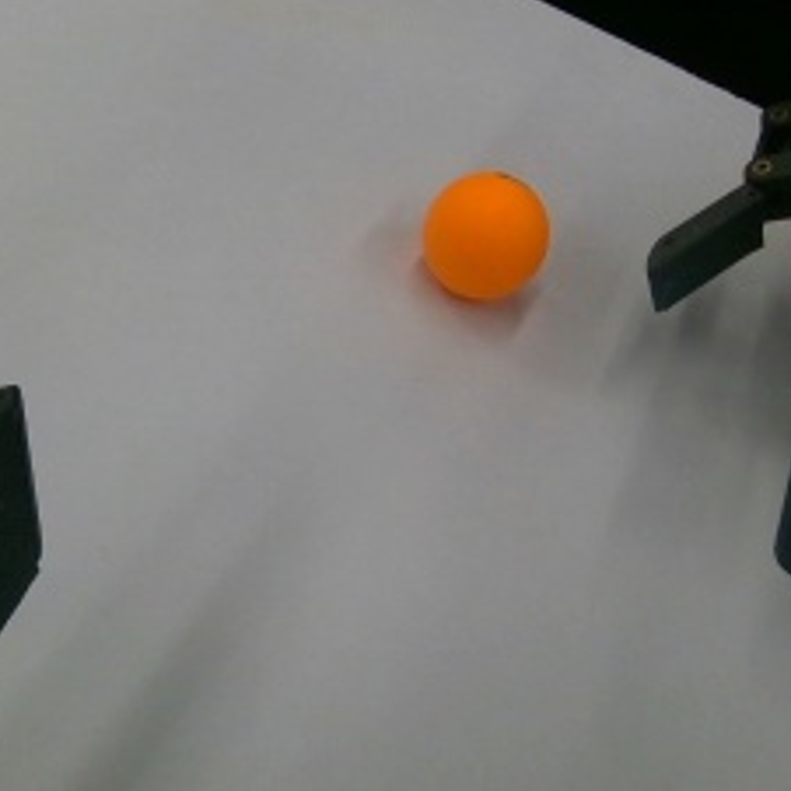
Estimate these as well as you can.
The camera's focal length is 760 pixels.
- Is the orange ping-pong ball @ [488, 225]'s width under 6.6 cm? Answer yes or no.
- yes
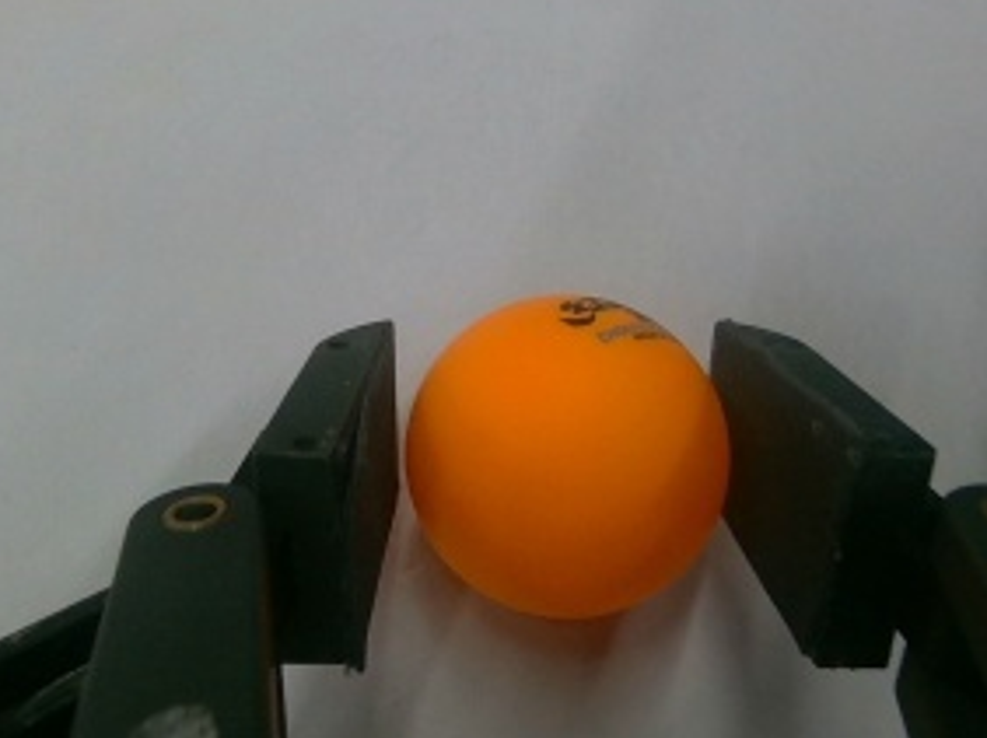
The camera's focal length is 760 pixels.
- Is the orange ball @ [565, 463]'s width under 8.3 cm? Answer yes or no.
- yes
